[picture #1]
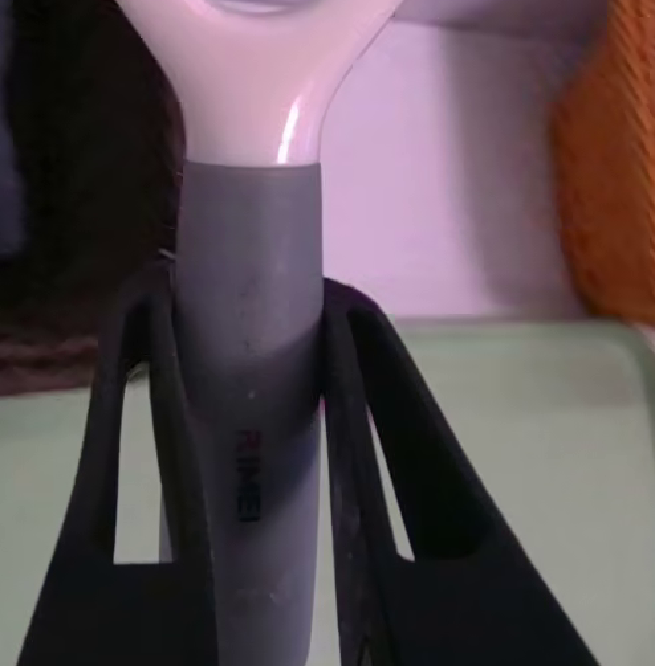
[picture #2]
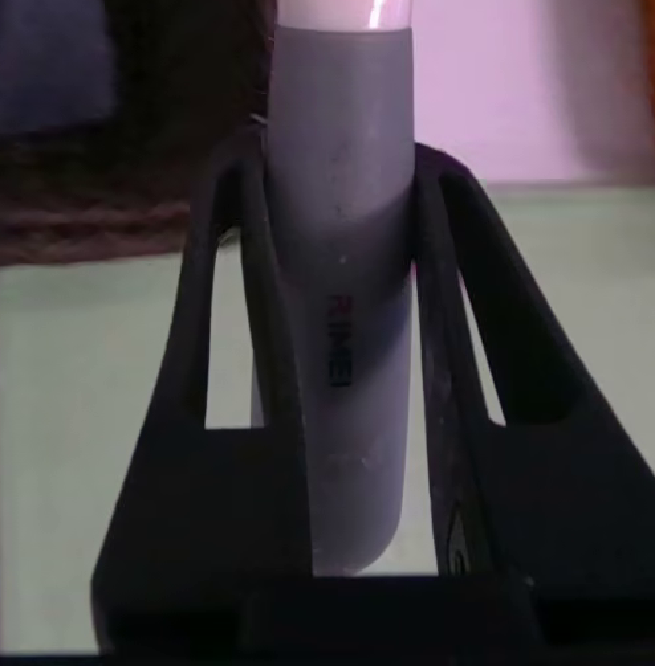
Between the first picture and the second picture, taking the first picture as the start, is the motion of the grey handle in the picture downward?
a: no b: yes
a: no

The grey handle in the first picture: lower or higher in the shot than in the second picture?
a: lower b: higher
a: lower

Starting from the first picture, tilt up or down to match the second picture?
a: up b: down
b: down

